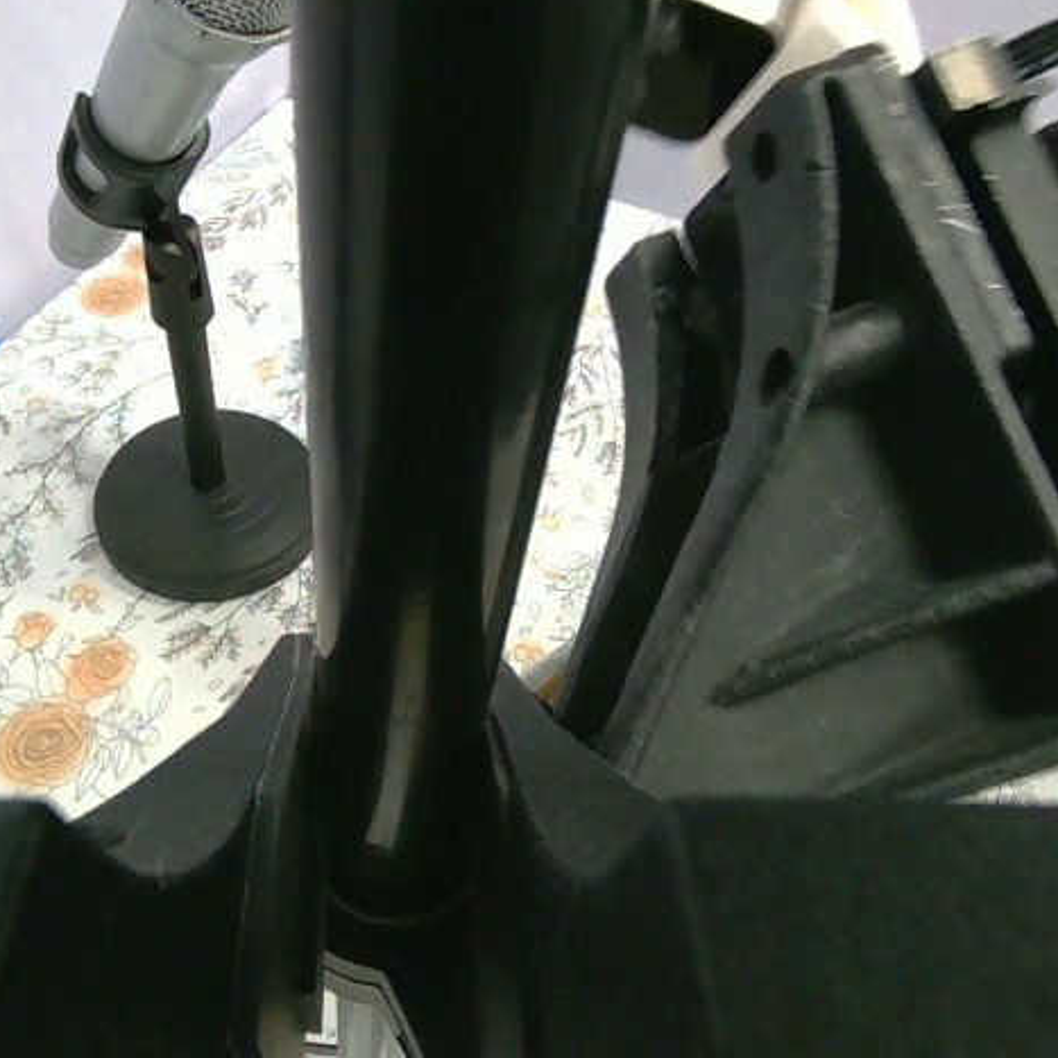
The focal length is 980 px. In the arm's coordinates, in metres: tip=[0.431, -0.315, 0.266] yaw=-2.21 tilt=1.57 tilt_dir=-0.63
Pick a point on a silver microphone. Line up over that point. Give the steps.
Silver microphone: pixel (191, 26)
Spot straight below the gripper: (373, 1033)
Error right in the picture ≈ -0.054 m
Error up in the picture ≈ 0.165 m
Picture right, in the arm's axes = (cos(yaw), sin(yaw)) = (cos(-2.21), sin(-2.21)) = (-0.597, -0.803)
Picture up, in the arm's axes = (-sin(yaw), cos(yaw)) = (0.803, -0.597)
Move = error right × picture right + error up × picture up = -0.054 × (-0.597, -0.803) + 0.165 × (0.803, -0.597) = (0.165, -0.055) m
Goal = tip + move = (0.431, -0.315) + (0.165, -0.055) = (0.596, -0.370) m
Distance to move = √(0.165² + (-0.055)²) = 0.174 m
Already lined up (within 0.02 m)? 0.174 ≥ 0.02, so no
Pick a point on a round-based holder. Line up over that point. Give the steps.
Round-based holder: pixel (198, 542)
Spot straight below the gripper: (373, 1033)
Error right in the picture ≈ -0.088 m
Error up in the picture ≈ 0.202 m
Picture right, in the arm's axes = (cos(yaw), sin(yaw)) = (cos(-2.21), sin(-2.21)) = (-0.597, -0.803)
Picture up, in the arm's axes = (-sin(yaw), cos(yaw)) = (0.803, -0.597)
Move = error right × picture right + error up × picture up = -0.088 × (-0.597, -0.803) + 0.202 × (0.803, -0.597) = (0.215, -0.050) m
Goal = tip + move = (0.431, -0.315) + (0.215, -0.050) = (0.646, -0.365) m
Distance to move = √(0.215² + (-0.050)²) = 0.221 m
Already lined up (within 0.02 m)? 0.221 ≥ 0.02, so no
